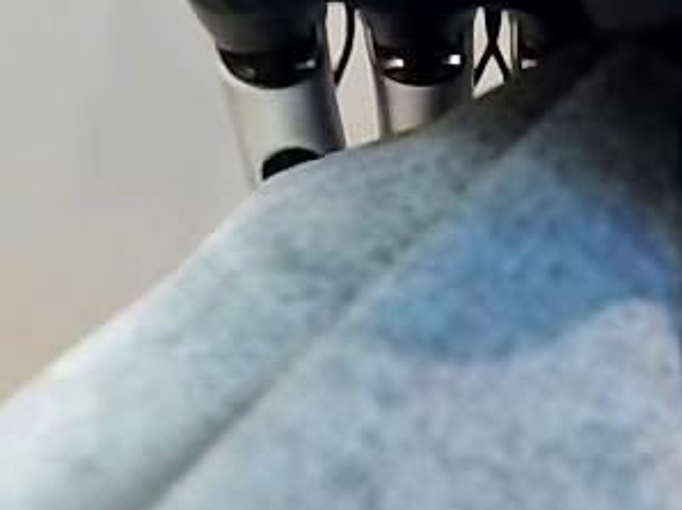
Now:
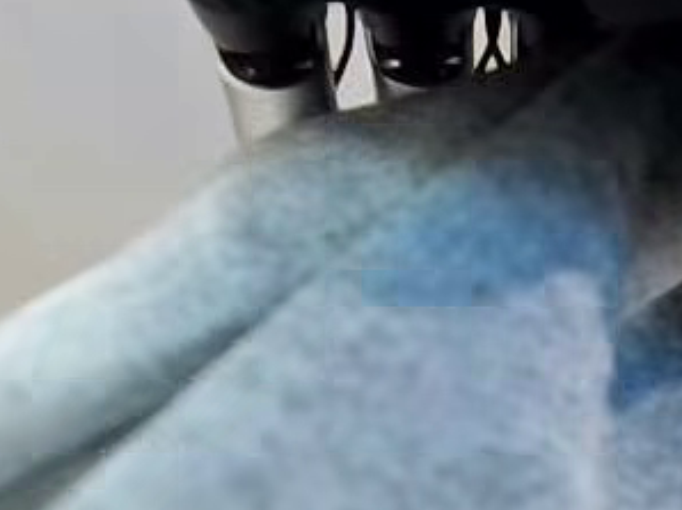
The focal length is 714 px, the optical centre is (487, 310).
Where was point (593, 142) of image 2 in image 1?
moved
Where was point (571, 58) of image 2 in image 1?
on the gripper
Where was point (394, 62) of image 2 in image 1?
on the gripper
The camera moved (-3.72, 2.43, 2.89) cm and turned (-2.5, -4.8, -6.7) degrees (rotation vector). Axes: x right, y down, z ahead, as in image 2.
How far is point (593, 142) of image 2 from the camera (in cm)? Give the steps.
Same point in image 1: it moved, so can't triangulate
Estimated depth ≈ 8.9 cm
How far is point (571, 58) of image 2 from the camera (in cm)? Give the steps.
Same point in image 1: it moves with the camera, so can't triangulate
Estimated depth ≈ 10.0 cm
